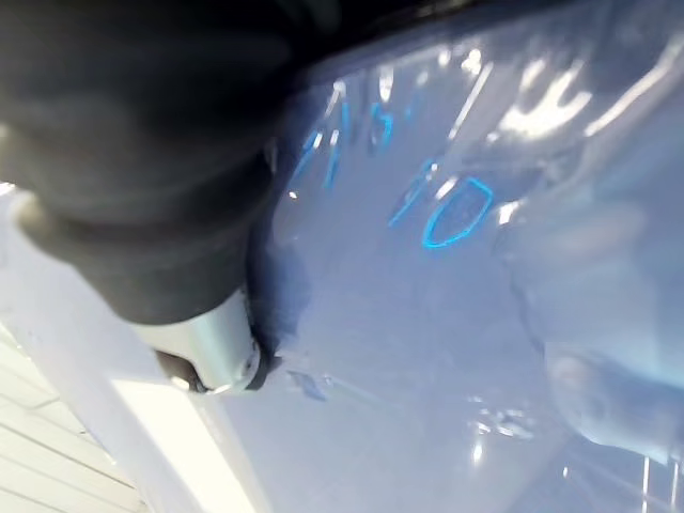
(1) is point (462, 77) behind point (170, 298) depth-wise
Answer yes or no.
Solution: no
(2) Need the closer of point (408, 153) and point (498, 359) to the camera.
Solution: point (408, 153)
(3) I'd like the distance from the camera to point (628, 100). In millimetres, please.
Solution: 122
(4) How far are point (462, 77) and point (170, 298) from each other, in millimetres?
Solution: 181
